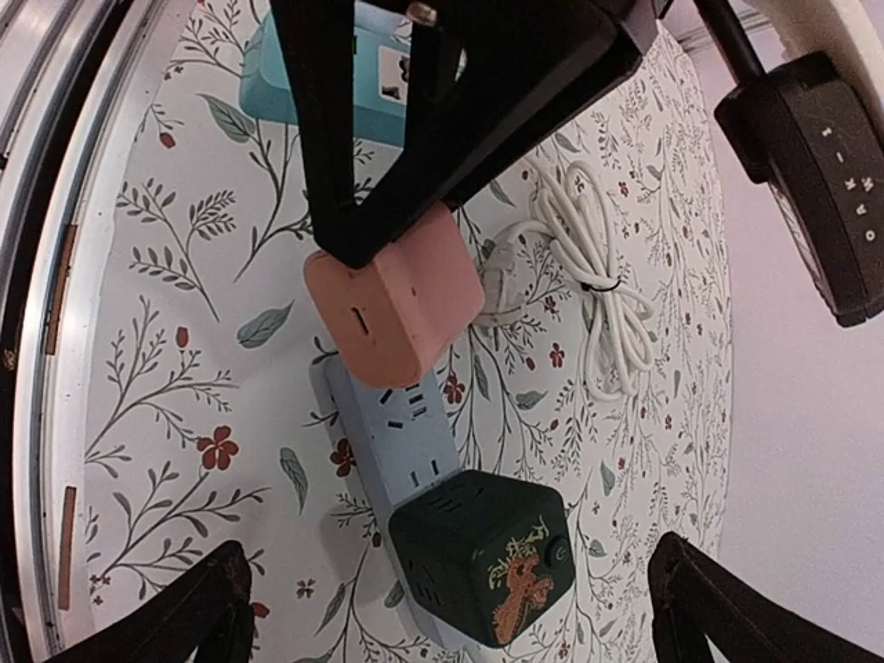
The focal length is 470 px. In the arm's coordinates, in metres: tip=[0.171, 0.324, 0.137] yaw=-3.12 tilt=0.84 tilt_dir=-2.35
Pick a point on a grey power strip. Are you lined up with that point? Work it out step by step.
Grey power strip: pixel (397, 428)
Going straight down, the gripper lands at: (267, 477)
Gap right in the picture ≈ 0.051 m
Gap up in the picture ≈ 0.021 m
Picture right, in the arm's axes = (cos(yaw), sin(yaw)) = (cos(-3.12), sin(-3.12)) = (-1.000, -0.022)
Picture up, in the arm's axes = (-sin(yaw), cos(yaw)) = (0.022, -1.000)
Move = gap right × picture right + gap up × picture up = 0.051 × (-1.000, -0.022) + 0.021 × (0.022, -1.000) = (-0.051, -0.022) m
Goal = tip + move = (0.171, 0.324) + (-0.051, -0.022) = (0.120, 0.302) m
Length of the move = √((-0.051)² + (-0.022)²) = 0.056 m
Lined up (within 0.02 m)? 0.056 ≥ 0.02, so no
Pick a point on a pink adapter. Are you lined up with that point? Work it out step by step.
Pink adapter: pixel (394, 314)
Going straight down, the gripper lands at: (267, 477)
Gap right in the picture ≈ 0.000 m
Gap up in the picture ≈ 0.058 m
Picture right, in the arm's axes = (cos(yaw), sin(yaw)) = (cos(-3.12), sin(-3.12)) = (-1.000, -0.022)
Picture up, in the arm's axes = (-sin(yaw), cos(yaw)) = (0.022, -1.000)
Move = gap right × picture right + gap up × picture up = 0.000 × (-1.000, -0.022) + 0.058 × (0.022, -1.000) = (0.001, -0.058) m
Goal = tip + move = (0.171, 0.324) + (0.001, -0.058) = (0.172, 0.266) m
Length of the move = √(0.001² + (-0.058)²) = 0.058 m
Lined up (within 0.02 m)? 0.058 ≥ 0.02, so no
